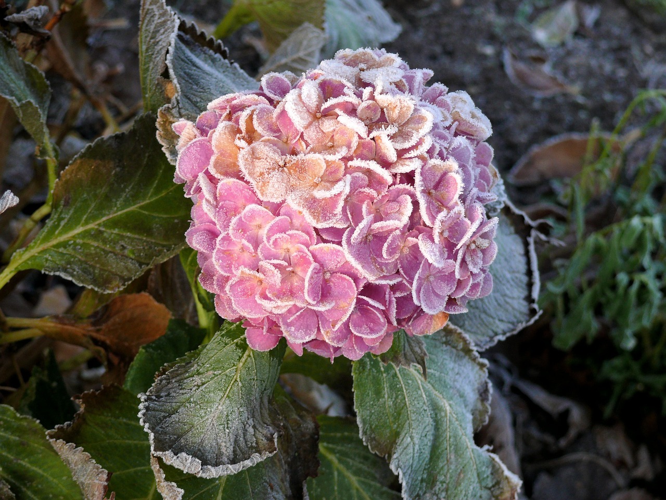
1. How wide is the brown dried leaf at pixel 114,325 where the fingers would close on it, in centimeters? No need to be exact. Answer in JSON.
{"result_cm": 4}
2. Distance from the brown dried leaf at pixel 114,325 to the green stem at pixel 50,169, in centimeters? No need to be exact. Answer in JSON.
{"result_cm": 10}
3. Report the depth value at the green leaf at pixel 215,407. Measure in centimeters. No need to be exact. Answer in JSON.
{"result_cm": 51}
